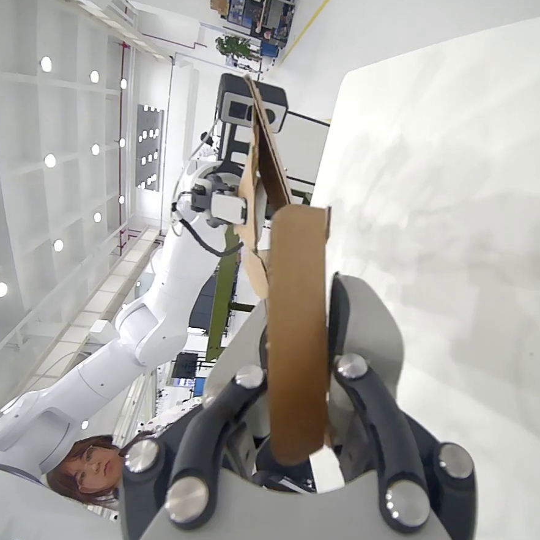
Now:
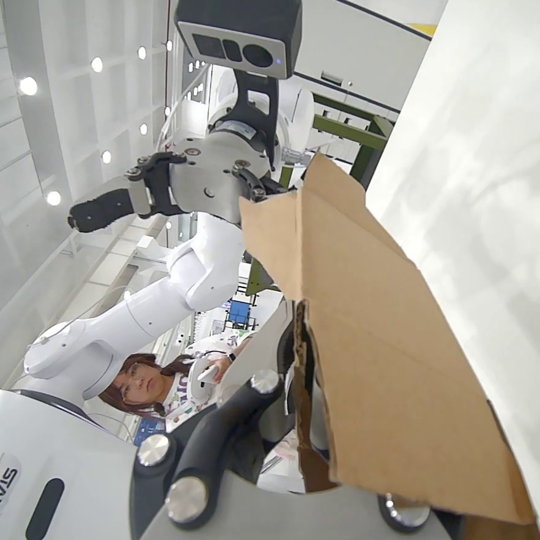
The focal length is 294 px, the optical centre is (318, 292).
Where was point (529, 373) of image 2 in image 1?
[410, 356]
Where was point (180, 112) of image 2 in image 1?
[134, 200]
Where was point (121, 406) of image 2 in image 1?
[77, 496]
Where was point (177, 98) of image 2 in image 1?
[131, 187]
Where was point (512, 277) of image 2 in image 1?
[391, 291]
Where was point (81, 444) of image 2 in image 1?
[41, 508]
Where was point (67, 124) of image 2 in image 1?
[17, 216]
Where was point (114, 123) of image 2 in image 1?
[67, 213]
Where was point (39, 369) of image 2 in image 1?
out of view
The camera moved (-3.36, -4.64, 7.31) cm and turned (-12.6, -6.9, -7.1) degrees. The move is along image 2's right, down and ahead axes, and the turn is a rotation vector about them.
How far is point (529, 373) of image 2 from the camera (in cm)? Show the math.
Match in image 1: (410, 356)
Lens distortion: too large to triangulate
Depth by eye ≈ 20.4 cm
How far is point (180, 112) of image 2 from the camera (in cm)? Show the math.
Match in image 1: (134, 200)
Lens distortion: too large to triangulate
Depth by eye ≈ 571.5 cm
